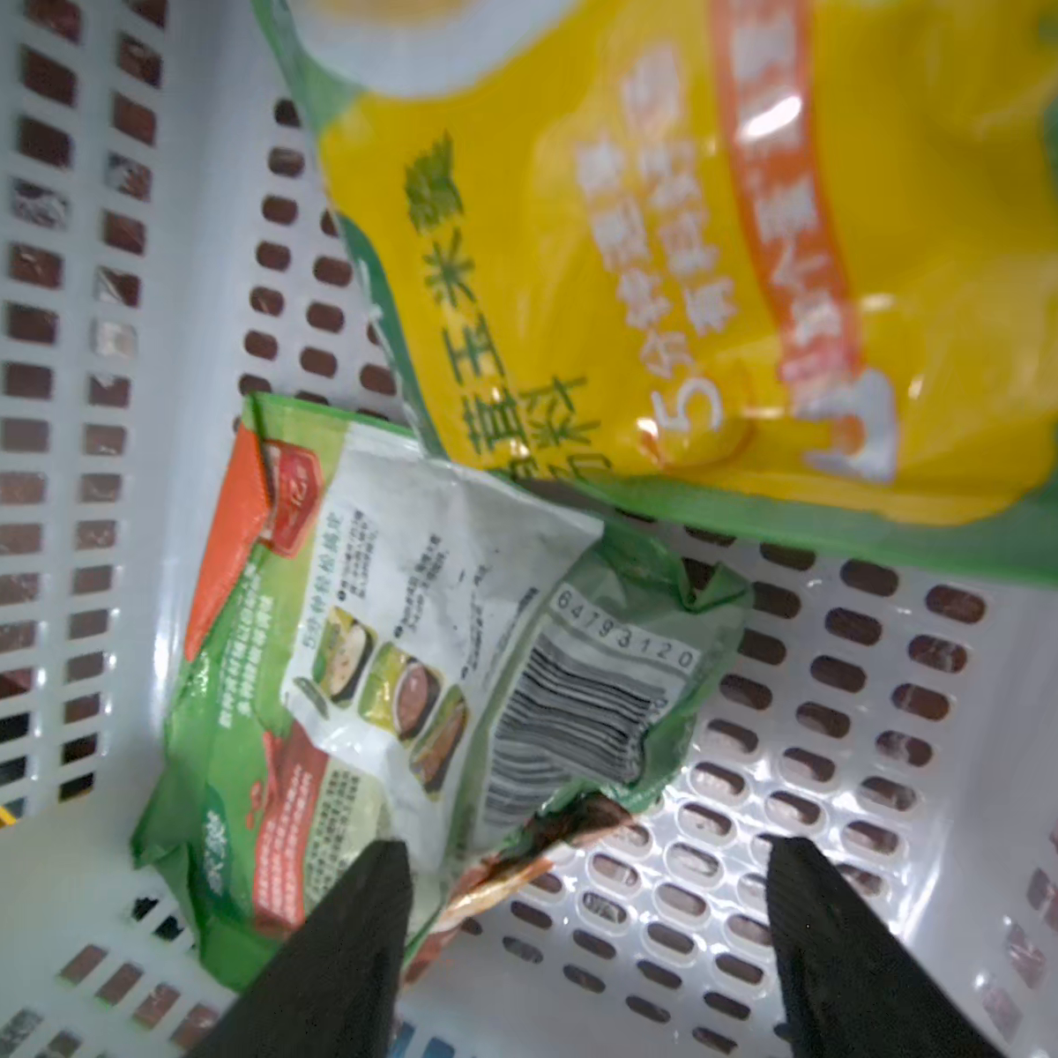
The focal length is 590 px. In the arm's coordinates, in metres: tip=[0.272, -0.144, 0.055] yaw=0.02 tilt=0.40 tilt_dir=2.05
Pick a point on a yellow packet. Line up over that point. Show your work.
Yellow packet: pixel (703, 274)
Going straight down, the gripper lands at: (602, 800)
Error right in the picture ≈ 0.017 m
Error up in the picture ≈ 0.077 m
Picture right, in the arm's axes = (cos(yaw), sin(yaw)) = (cos(0.02), sin(0.02)) = (1.000, 0.020)
Picture up, in the arm's axes = (-sin(yaw), cos(yaw)) = (-0.020, 1.000)
Move = error right * picture right + error up * picture up = 0.017 * (1.000, 0.020) + 0.077 * (-0.020, 1.000) = (0.015, 0.077) m
New position = tip + move = (0.272, -0.144) + (0.015, 0.077) = (0.287, -0.067) m
Distance to move = sqrt(0.015^2 + 0.077^2) = 0.078 m
Lined up before moving (within 0.02 m)? 0.078 >= 0.02, so no
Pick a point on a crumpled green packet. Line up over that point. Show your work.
Crumpled green packet: pixel (435, 640)
Going straight down, the gripper lands at: (602, 800)
Error right in the picture ≈ -0.032 m
Error up in the picture ≈ 0.027 m
Picture right, in the arm's axes = (cos(yaw), sin(yaw)) = (cos(0.02), sin(0.02)) = (1.000, 0.020)
Picture up, in the arm's axes = (-sin(yaw), cos(yaw)) = (-0.020, 1.000)
Move = error right * picture right + error up * picture up = -0.032 * (1.000, 0.020) + 0.027 * (-0.020, 1.000) = (-0.033, 0.026) m
New position = tip + move = (0.272, -0.144) + (-0.033, 0.026) = (0.239, -0.118) m
Distance to move = sqrt((-0.033)^2 + 0.026^2) = 0.042 m
Lined up before moving (within 0.02 m)? 0.042 >= 0.02, so no
